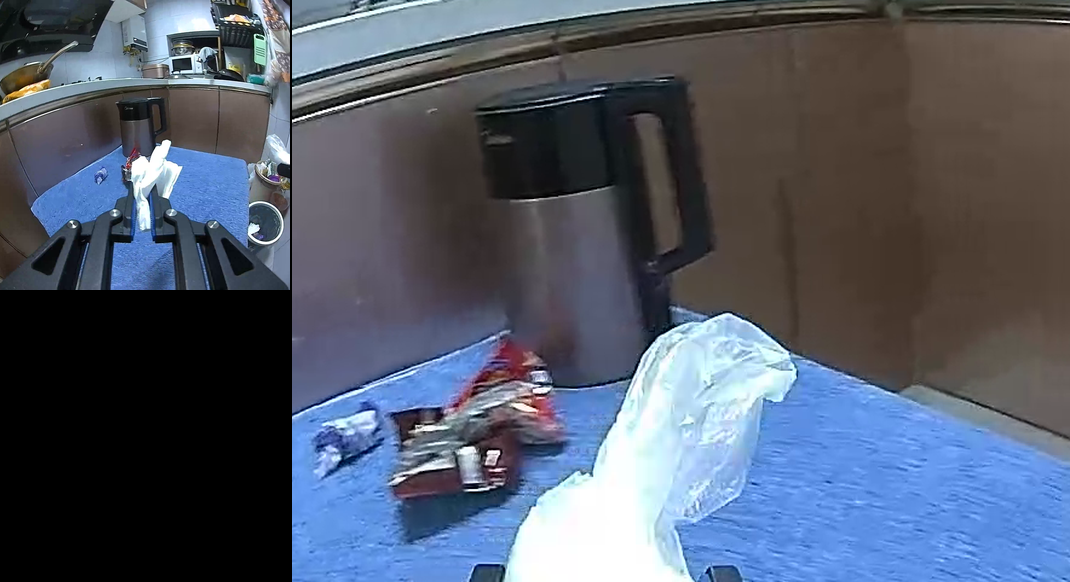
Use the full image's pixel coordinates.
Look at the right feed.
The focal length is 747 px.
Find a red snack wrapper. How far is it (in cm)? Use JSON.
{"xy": [472, 436], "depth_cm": 49.9}
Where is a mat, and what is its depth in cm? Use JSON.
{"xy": [859, 526], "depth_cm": 39.5}
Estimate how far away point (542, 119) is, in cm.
52.8
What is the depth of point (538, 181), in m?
0.553
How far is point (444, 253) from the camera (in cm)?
70.9
